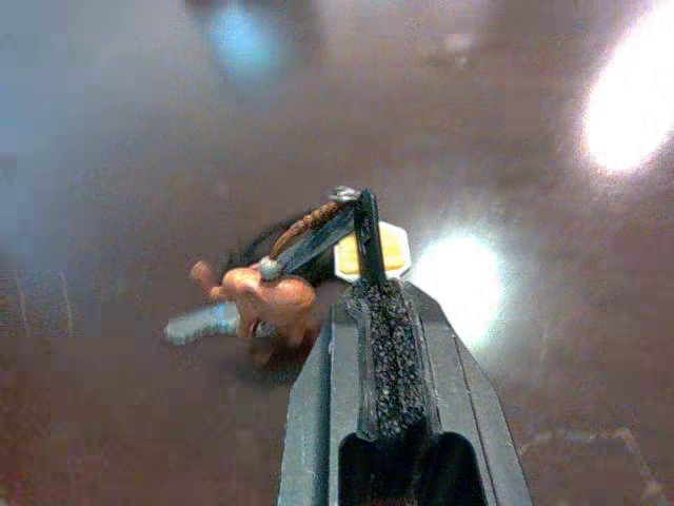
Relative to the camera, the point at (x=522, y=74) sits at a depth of 205 mm.
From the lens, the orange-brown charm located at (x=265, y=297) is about 127 mm away.
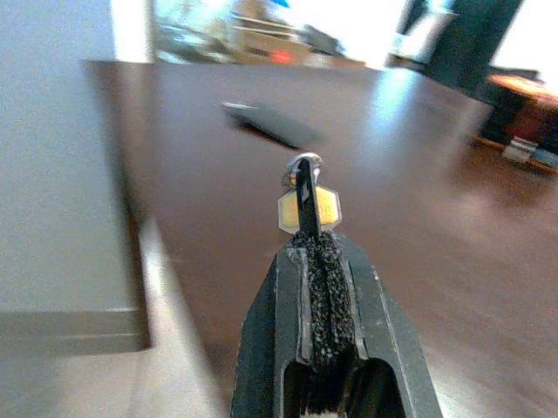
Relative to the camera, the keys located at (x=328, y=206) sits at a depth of 118 mm.
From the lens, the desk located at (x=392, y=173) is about 359 mm away.
